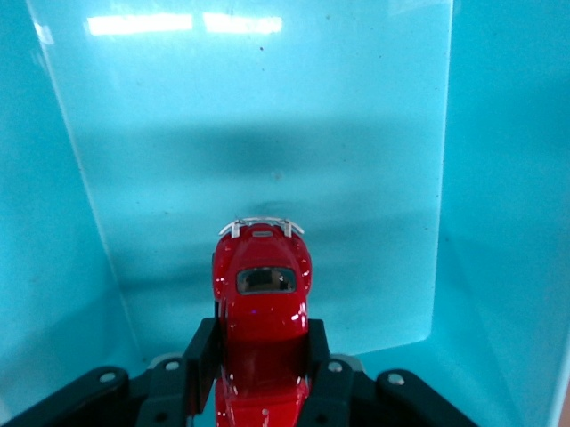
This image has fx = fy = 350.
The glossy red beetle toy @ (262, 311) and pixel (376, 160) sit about 12.8 centimetres from each other.
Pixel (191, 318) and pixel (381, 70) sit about 19.7 centimetres from each other.
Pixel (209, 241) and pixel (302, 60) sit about 12.0 centimetres from each other.
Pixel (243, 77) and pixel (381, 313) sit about 18.9 centimetres from each other.
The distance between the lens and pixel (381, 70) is 19.7 centimetres.
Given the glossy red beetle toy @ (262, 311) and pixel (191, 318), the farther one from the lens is pixel (191, 318).
